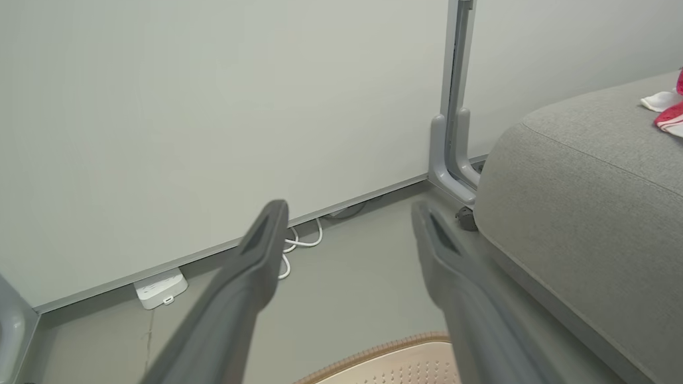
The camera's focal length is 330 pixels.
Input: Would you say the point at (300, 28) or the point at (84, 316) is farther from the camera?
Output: I think the point at (84, 316).
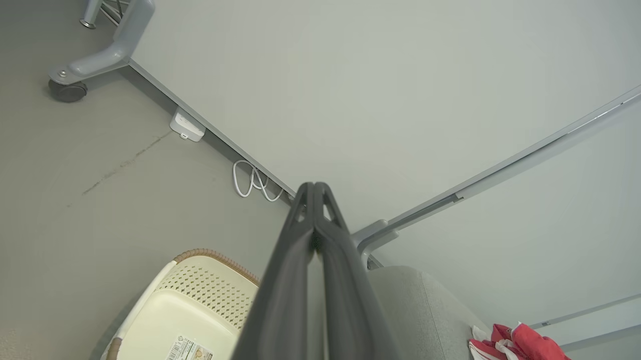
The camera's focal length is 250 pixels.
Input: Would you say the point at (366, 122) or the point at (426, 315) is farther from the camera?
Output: I think the point at (366, 122).
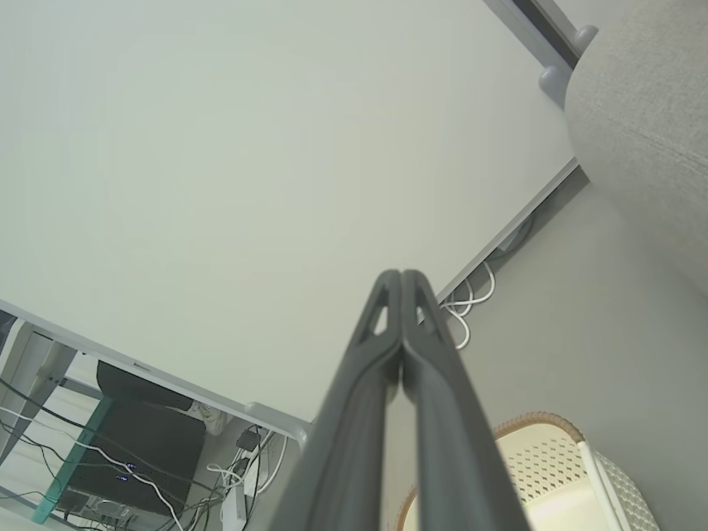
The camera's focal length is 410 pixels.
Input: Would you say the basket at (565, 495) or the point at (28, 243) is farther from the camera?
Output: I think the point at (28, 243).
